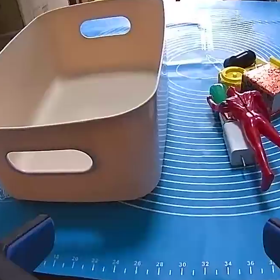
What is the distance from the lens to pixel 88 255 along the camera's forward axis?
10.66 inches

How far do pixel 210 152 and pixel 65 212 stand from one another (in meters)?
0.17

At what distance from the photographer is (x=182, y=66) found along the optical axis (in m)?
0.48

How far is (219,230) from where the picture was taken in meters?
0.27

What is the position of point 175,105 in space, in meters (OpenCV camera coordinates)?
(0.046, -0.045, 0.415)

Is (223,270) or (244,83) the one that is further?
(244,83)

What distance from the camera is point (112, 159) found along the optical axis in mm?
257

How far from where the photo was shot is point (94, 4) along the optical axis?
0.44 metres

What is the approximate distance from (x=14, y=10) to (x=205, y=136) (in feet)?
2.93

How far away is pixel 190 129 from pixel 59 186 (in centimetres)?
16.9

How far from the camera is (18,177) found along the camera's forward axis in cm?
28.6

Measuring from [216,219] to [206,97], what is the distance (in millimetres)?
192

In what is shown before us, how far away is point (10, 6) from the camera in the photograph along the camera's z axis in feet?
3.12

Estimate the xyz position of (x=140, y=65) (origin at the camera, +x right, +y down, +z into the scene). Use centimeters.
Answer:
(0.0, -11.4, 48.4)

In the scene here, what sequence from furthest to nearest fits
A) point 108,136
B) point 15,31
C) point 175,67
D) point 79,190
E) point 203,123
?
point 15,31, point 175,67, point 203,123, point 79,190, point 108,136

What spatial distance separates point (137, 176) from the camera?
27.9 cm

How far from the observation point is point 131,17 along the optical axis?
448 mm

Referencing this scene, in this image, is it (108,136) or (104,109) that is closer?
(108,136)

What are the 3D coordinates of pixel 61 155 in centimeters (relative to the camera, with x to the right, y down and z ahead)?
(-9.1, 1.8, 36.7)

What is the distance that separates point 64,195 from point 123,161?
0.08 meters

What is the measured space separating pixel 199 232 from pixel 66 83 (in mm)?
329

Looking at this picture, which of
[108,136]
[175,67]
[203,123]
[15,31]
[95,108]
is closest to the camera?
[108,136]

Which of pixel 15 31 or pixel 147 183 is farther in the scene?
pixel 15 31
